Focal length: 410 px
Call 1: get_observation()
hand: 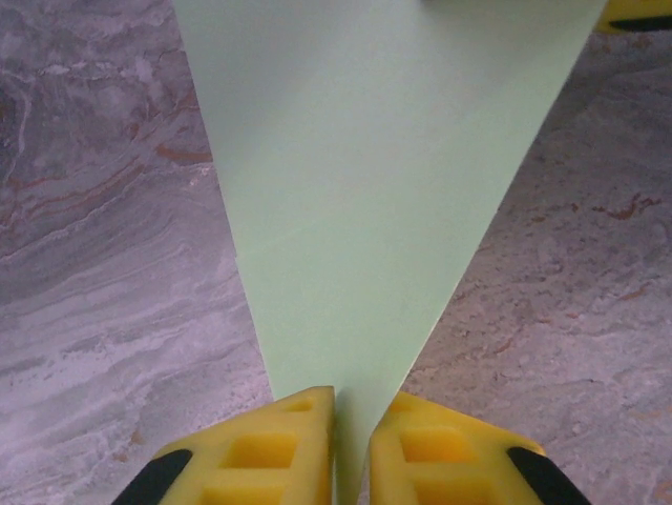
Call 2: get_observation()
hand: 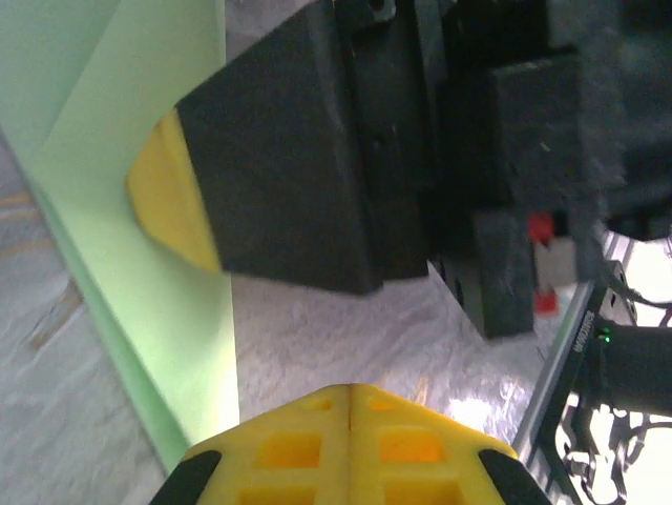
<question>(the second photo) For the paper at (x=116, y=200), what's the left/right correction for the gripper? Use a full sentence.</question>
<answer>Taken left-right from the claw, the paper at (x=116, y=200) is located 6.4 cm to the left.</answer>
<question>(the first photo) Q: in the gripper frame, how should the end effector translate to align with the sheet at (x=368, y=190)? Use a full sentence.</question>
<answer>To line the gripper up with the sheet at (x=368, y=190), it should move 0.5 cm to the right and 4.0 cm up.</answer>
